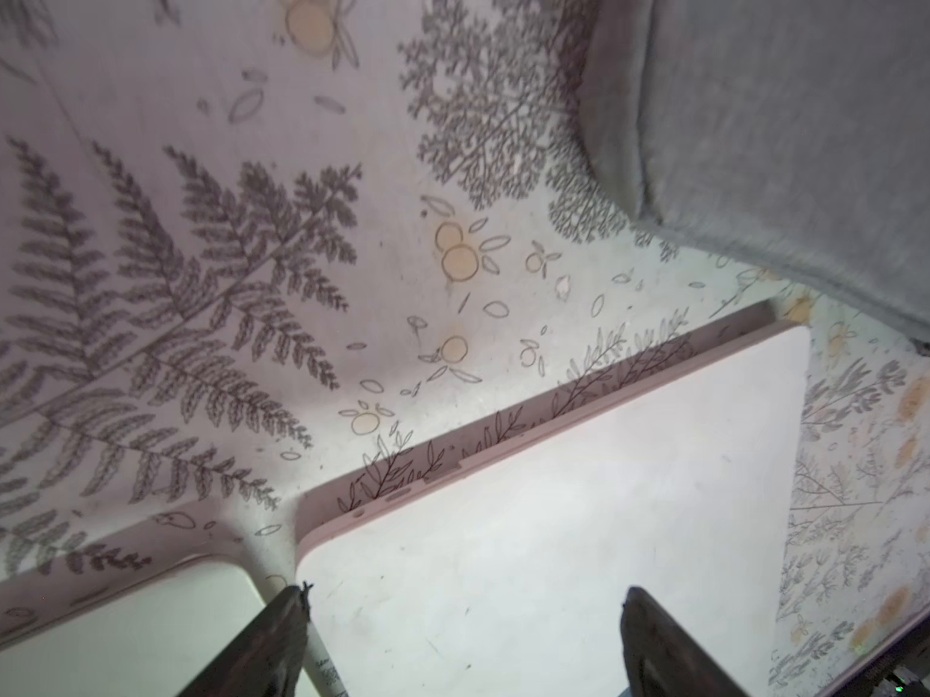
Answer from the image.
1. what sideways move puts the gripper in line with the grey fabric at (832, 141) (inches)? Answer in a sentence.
The off-center distance of the grey fabric at (832, 141) from the gripper centerline is 3.9 in right.
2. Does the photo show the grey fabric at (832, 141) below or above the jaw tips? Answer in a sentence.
In the photo, the grey fabric at (832, 141) is above the jaw tips.
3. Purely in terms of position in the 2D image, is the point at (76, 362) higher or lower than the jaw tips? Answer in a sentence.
The point at (76, 362) is higher in the 2D image.
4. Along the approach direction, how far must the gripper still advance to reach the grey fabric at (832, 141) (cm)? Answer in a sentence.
The approach-axis offset between the TCP and the grey fabric at (832, 141) is 6.3 cm.
